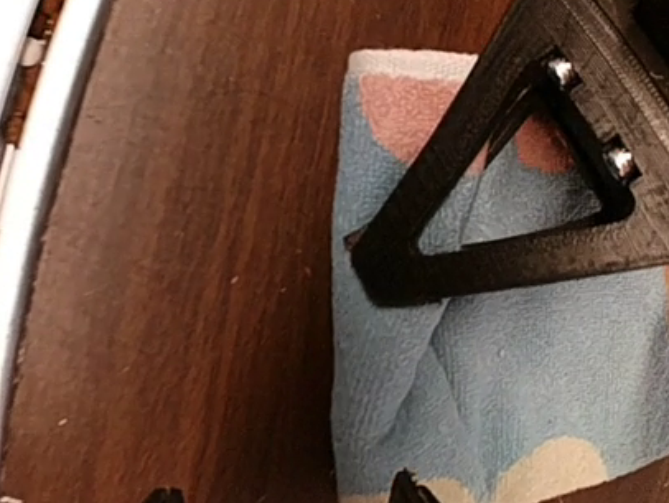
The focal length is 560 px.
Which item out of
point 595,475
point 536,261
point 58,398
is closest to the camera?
point 536,261

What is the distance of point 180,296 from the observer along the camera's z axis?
5.52 inches

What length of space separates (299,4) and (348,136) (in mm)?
41

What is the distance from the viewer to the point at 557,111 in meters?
0.127

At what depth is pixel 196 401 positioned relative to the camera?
0.144 m

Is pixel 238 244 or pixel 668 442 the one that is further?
pixel 668 442

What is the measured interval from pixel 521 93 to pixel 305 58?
0.059 m

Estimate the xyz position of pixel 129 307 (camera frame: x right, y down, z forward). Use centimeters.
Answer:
(-5.3, 1.5, 13.7)

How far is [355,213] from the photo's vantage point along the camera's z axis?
134 mm

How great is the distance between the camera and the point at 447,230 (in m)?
0.130

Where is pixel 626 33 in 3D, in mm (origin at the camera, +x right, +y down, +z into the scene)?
(55, -39, 89)

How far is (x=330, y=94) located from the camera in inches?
5.72

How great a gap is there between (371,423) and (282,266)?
0.152 ft

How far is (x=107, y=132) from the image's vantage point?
13.1cm

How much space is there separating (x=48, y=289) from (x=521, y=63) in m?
0.124

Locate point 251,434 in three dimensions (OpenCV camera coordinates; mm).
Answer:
(-22, 51, 148)

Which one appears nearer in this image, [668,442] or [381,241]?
[381,241]

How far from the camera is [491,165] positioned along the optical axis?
0.486 feet

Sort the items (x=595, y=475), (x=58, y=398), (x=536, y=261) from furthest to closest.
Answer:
(x=595, y=475)
(x=58, y=398)
(x=536, y=261)

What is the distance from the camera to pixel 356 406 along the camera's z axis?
0.132 metres

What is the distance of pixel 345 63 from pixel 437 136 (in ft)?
0.150

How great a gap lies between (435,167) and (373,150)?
0.021 meters

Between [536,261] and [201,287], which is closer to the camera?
[536,261]
